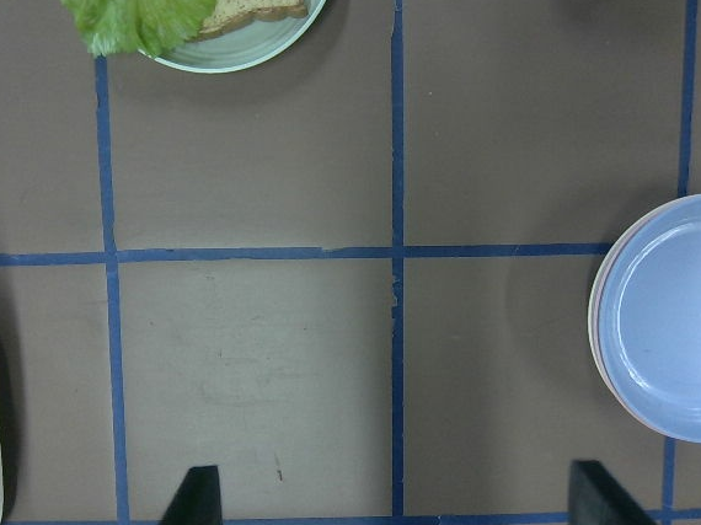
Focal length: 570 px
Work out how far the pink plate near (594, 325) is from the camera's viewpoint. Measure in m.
The photo places the pink plate near (594, 325) at a depth of 0.467 meters.
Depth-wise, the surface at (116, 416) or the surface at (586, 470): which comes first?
Out of the surface at (116, 416) and the surface at (586, 470), closest to the camera is the surface at (586, 470).
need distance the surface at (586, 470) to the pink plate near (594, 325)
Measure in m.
The segment joining the surface at (586, 470) and the pink plate near (594, 325) has a length of 0.358 meters.
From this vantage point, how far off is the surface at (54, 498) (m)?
The scene depth at the surface at (54, 498) is 0.497 meters.
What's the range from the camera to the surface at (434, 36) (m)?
From the viewpoint of this photo, the surface at (434, 36) is 0.471 meters away.
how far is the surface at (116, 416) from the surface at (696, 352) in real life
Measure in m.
The actual distance between the surface at (696, 352) and the surface at (116, 416) is close to 0.503 meters.
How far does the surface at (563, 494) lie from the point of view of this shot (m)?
In this image, the depth of the surface at (563, 494) is roughly 0.506 meters.
